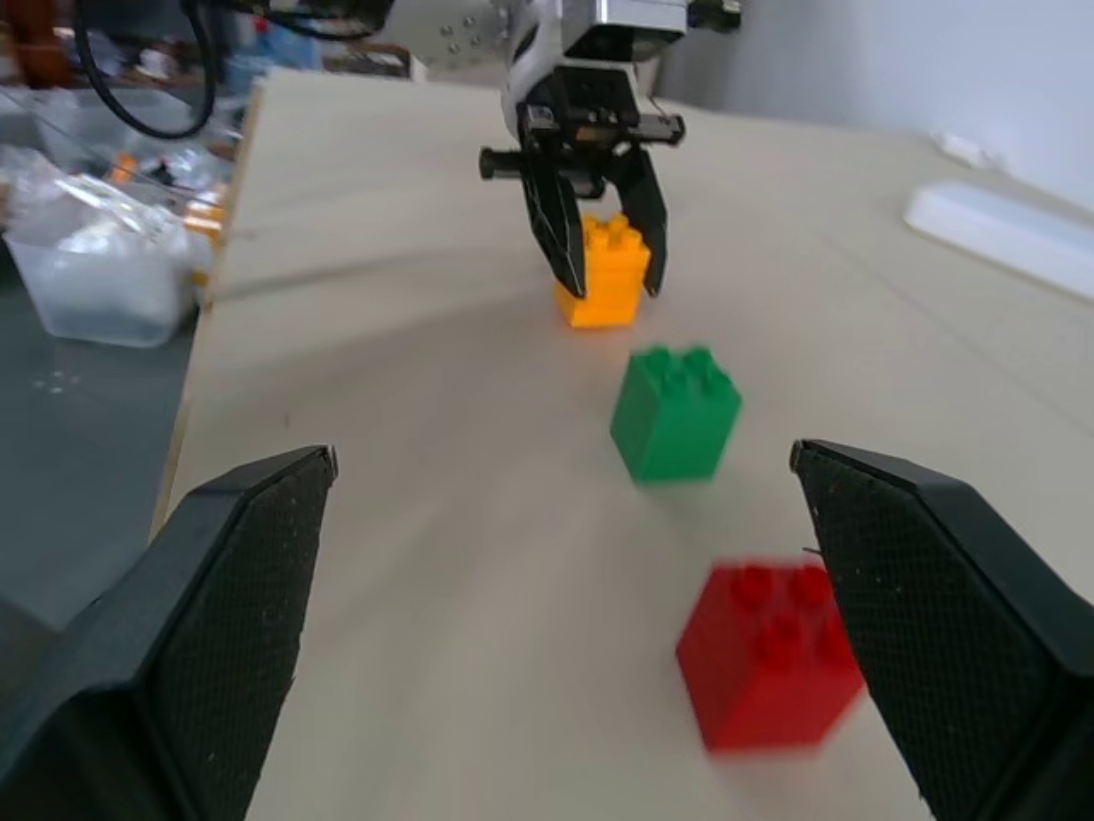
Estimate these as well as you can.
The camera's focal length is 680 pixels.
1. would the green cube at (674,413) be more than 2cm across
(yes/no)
yes
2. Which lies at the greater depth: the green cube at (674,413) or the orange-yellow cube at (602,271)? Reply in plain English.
Checking the green cube at (674,413) against the orange-yellow cube at (602,271), the farther from the camera turns out to be the orange-yellow cube.
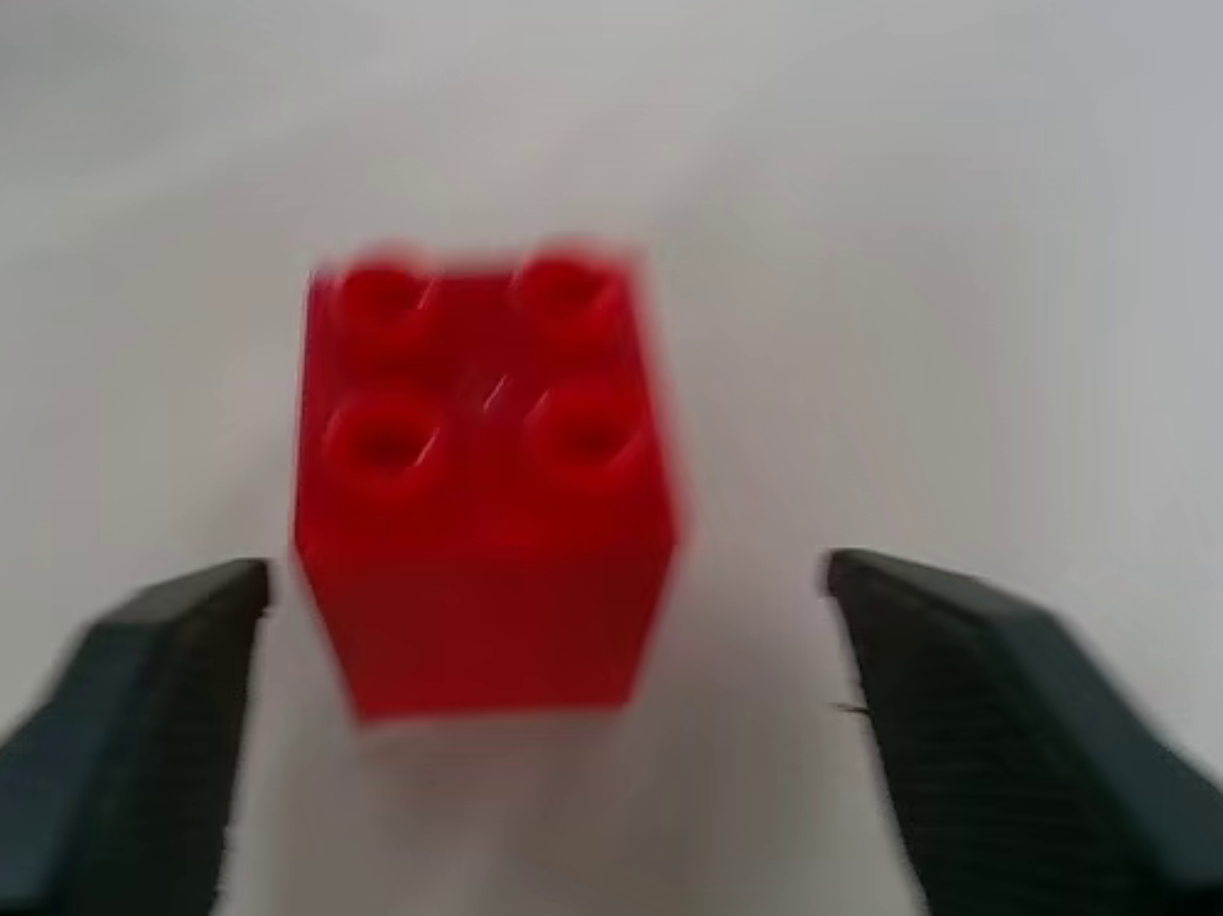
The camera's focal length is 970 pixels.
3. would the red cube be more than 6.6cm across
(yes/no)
no
